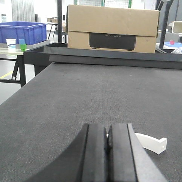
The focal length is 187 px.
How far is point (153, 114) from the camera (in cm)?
49.5
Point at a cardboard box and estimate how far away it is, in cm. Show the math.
Position in the image: (112, 28)
Edges: (67, 26), (157, 31)
Size in the image = sqrt((157 - 67)^2 + (31 - 26)^2) = 90 px
Real size ≈ 45.7 cm
Distance from the camera = focal length * real size / size in the image = 187 * 45.7 / 90 = 95.0 cm
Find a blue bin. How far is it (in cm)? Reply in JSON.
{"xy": [15, 32], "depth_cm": 147.0}
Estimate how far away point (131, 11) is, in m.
0.96
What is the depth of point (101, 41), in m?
0.97
